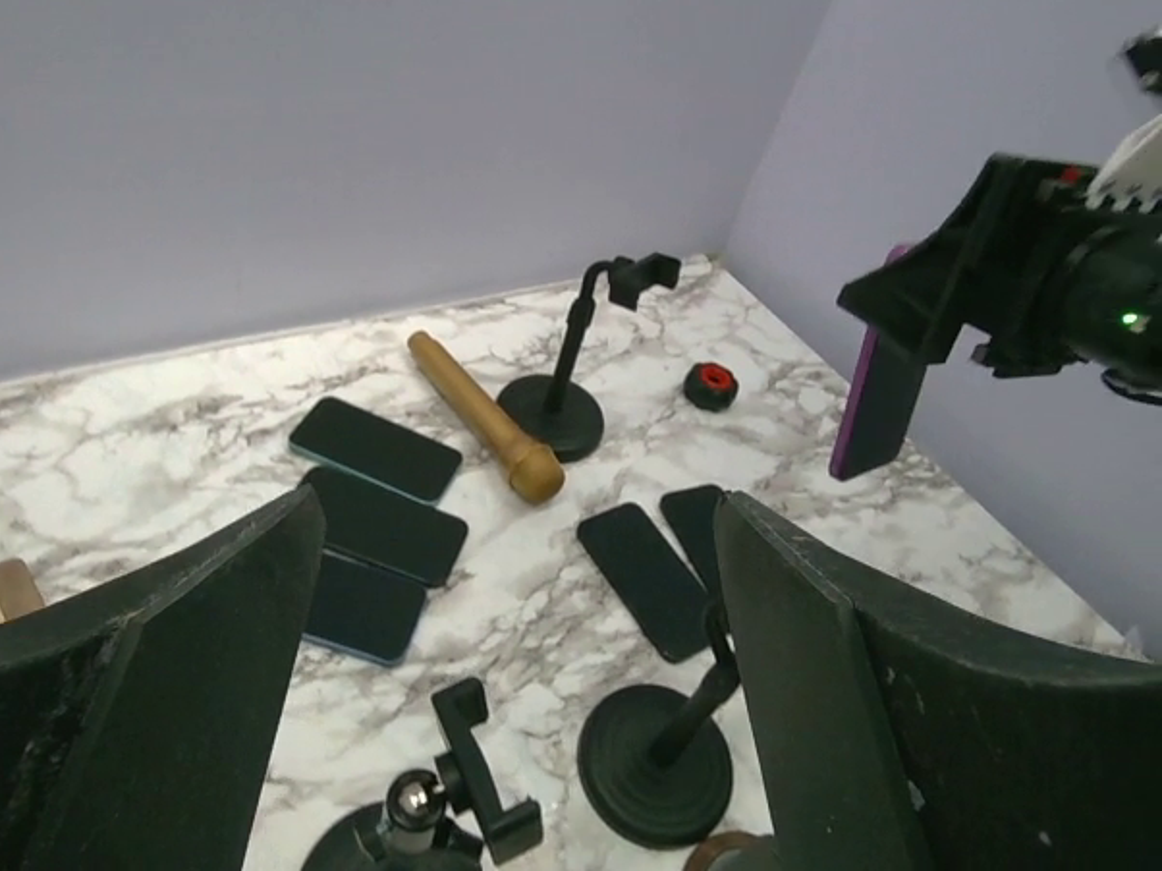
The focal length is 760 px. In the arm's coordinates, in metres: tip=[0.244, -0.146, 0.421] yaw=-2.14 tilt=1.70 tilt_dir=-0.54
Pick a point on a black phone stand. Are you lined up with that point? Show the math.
Black phone stand: at (404, 833)
Going straight down, the gripper lands: below the image
Error right in the image ~ -0.005 m
Error up in the image ~ 0.018 m
Image right, in the arm's axes = (cos(yaw), sin(yaw)) = (cos(-2.14), sin(-2.14)) = (-0.539, -0.842)
Image up, in the arm's axes = (-sin(yaw), cos(yaw)) = (0.842, -0.539)
Move = error right * image right + error up * image up = -0.005 * (-0.539, -0.842) + 0.018 * (0.842, -0.539) = (0.018, -0.005) m
Goal = tip + move = (0.244, -0.146) + (0.018, -0.005) = (0.262, -0.151) m
Distance to move = sqrt(0.018**2 + (-0.005)**2) = 0.019 m
Lined up (within 0.02 m)? 0.019 < 0.02, so yes
